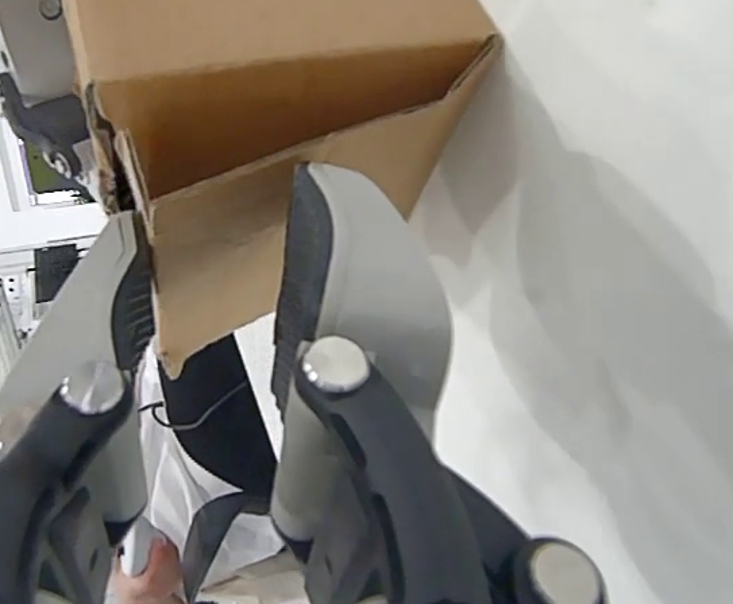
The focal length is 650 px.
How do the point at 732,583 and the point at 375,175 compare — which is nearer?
the point at 732,583

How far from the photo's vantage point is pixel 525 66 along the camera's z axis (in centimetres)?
11.9

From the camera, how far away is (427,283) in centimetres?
9.5

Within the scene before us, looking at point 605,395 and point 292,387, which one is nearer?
point 292,387

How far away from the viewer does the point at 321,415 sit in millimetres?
83

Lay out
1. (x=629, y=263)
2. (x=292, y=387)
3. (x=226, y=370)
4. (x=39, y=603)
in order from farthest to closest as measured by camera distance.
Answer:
(x=226, y=370)
(x=629, y=263)
(x=292, y=387)
(x=39, y=603)

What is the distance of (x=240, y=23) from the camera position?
0.11 meters

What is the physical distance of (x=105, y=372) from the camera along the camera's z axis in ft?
0.29

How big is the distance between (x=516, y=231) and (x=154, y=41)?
0.262ft

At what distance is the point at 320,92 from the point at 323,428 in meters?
0.07

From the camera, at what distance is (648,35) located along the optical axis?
0.09 meters

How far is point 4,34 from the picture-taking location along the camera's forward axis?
6.42 inches

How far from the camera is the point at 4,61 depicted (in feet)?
0.56

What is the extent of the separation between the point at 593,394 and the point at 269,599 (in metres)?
0.91

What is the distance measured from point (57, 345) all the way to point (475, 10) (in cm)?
10.0

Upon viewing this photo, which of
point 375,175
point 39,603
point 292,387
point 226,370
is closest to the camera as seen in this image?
point 39,603

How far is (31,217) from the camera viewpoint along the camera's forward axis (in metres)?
4.77

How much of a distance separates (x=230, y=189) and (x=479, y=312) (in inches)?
2.75

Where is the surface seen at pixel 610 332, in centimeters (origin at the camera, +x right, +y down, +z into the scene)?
(4.1, 0.4, 11.6)

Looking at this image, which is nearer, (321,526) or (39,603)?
(39,603)

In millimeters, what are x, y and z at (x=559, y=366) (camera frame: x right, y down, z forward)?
(37, 11, 132)

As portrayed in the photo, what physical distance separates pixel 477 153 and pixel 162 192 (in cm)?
6.8

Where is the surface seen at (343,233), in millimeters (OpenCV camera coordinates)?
(-3, -10, 95)
